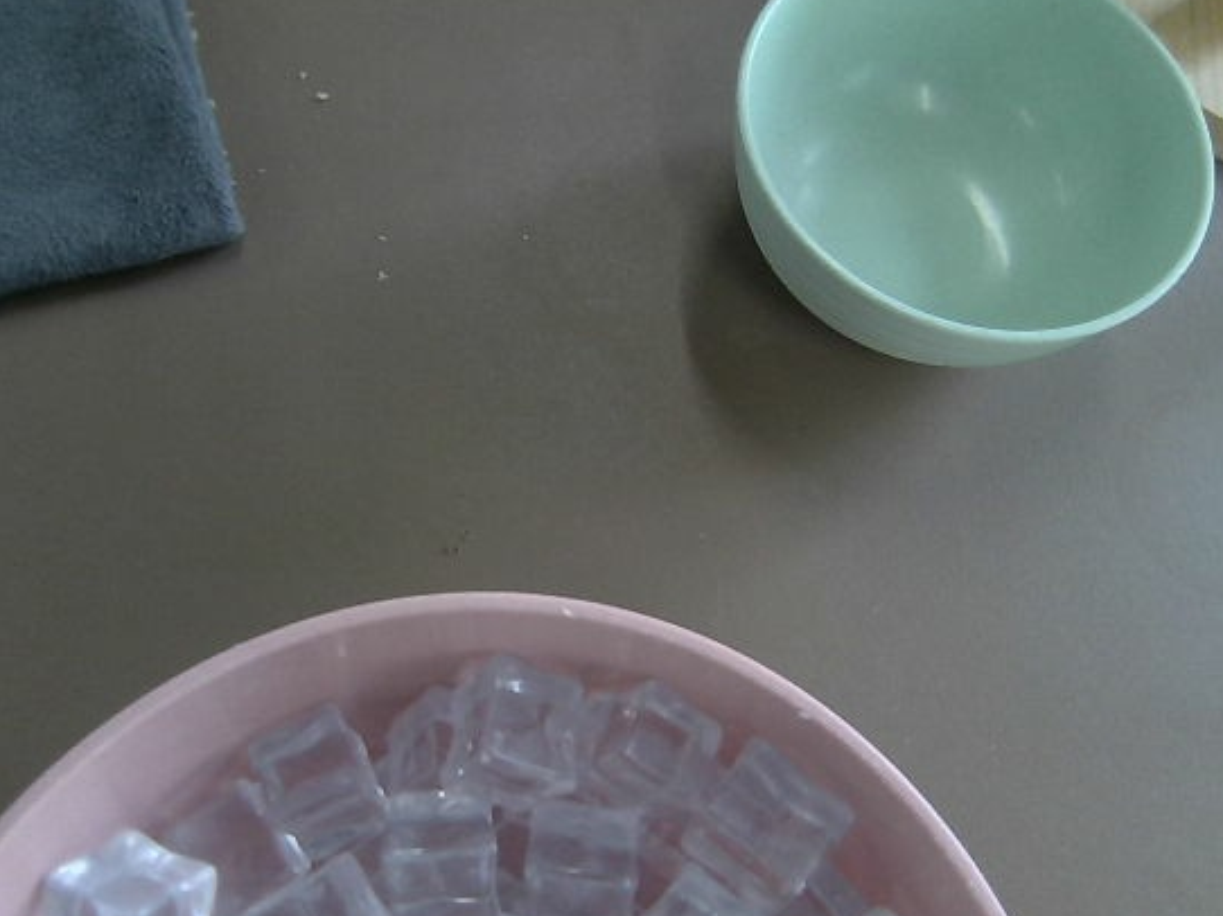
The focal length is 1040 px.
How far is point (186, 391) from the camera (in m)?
0.301
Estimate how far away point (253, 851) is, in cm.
20.5
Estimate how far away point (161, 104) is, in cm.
31.3
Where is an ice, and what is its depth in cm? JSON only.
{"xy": [326, 795], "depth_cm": 20.9}
